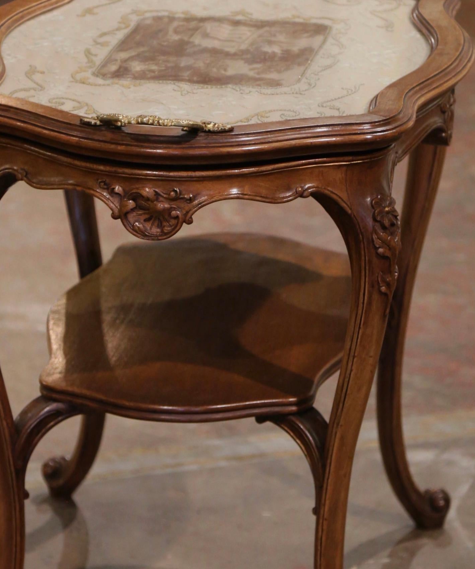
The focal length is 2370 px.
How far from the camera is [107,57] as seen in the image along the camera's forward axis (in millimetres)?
3082

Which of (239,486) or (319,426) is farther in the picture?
(239,486)

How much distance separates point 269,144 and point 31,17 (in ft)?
3.12

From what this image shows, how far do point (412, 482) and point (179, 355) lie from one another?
0.80 metres

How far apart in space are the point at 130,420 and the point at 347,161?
6.79ft

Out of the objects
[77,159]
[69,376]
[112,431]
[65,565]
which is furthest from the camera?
[112,431]

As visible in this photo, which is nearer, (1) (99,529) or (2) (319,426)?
(2) (319,426)

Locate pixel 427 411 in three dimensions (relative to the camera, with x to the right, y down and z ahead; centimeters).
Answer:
(37, 25, 459)

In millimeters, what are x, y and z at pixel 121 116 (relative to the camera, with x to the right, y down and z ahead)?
(-123, -178, 2516)

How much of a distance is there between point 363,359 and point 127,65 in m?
0.51

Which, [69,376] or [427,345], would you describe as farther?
[427,345]

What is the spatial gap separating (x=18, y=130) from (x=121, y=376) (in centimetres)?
57

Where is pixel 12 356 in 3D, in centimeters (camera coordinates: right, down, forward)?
(-47, 15, 493)

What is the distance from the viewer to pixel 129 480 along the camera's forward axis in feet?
13.9

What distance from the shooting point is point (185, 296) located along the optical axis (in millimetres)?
3484

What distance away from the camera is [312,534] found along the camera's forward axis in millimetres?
3968

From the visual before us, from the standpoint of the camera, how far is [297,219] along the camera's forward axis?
20.1 ft

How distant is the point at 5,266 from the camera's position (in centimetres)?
565

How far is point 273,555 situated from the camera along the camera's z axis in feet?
12.7

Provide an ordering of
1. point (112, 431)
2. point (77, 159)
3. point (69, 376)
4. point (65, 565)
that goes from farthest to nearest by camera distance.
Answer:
point (112, 431) → point (65, 565) → point (69, 376) → point (77, 159)

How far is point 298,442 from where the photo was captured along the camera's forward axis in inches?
119

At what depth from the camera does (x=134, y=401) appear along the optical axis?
2975 millimetres

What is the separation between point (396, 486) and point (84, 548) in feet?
1.72
